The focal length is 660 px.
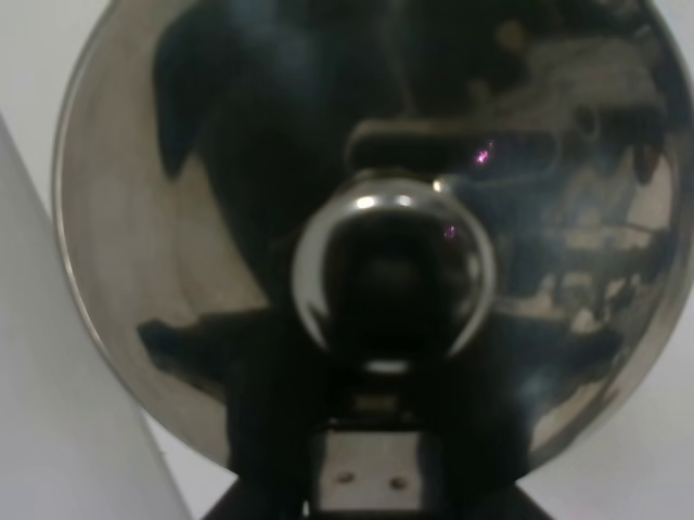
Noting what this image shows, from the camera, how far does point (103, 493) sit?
1.330ft

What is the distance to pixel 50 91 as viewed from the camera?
0.306 m

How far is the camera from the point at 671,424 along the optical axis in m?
0.217

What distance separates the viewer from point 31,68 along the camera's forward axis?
11.96 inches

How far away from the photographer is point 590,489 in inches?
9.48

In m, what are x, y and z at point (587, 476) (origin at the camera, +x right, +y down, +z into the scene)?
(0.085, 0.077, 0.240)

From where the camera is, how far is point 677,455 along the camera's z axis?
8.67 inches

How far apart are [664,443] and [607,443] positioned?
0.060ft

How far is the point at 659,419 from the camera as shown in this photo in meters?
0.218

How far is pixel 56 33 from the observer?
0.951 feet

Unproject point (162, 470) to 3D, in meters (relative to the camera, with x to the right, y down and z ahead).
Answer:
(-0.108, 0.117, 0.375)

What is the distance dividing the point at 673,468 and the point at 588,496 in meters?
0.034

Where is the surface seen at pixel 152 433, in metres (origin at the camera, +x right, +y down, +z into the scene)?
(-0.112, 0.095, 0.369)

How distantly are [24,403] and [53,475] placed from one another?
47mm

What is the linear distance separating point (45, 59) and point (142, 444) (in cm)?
21.2

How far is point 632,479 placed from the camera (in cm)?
23.1
